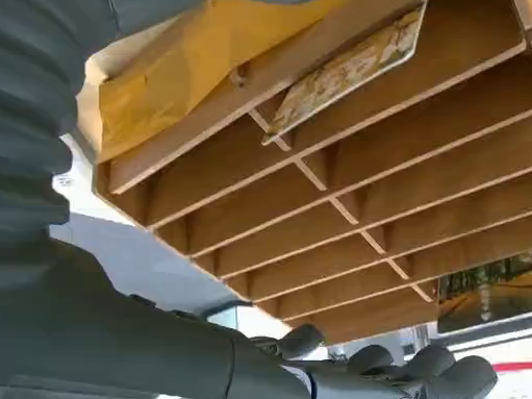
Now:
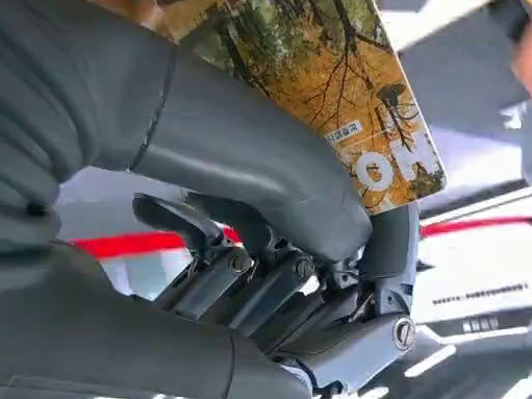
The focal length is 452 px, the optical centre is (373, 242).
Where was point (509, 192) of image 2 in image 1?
[522, 329]
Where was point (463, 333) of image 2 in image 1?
out of view
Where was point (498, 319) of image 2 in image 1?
out of view
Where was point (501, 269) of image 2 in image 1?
out of view
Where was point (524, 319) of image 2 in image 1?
out of view
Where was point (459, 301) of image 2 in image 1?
out of view
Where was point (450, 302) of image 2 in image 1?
out of view
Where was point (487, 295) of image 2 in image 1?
out of view
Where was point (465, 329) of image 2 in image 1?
out of view
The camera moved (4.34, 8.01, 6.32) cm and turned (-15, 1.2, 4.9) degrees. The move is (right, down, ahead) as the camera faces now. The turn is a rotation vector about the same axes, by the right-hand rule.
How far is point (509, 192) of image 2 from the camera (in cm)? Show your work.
In image 1: (522, 329)
Lens distortion: small
Without the rotation = (522, 329) rotated by (15, -1.2, -4.9) degrees = (512, 197)
Shift in y = 197 − 192 = 5 px, too small to triangulate
Depth by eye ≈ 738.8 cm
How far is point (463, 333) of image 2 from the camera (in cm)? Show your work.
In image 1: out of view, so can't triangulate
Depth by eye ≈ 828.2 cm
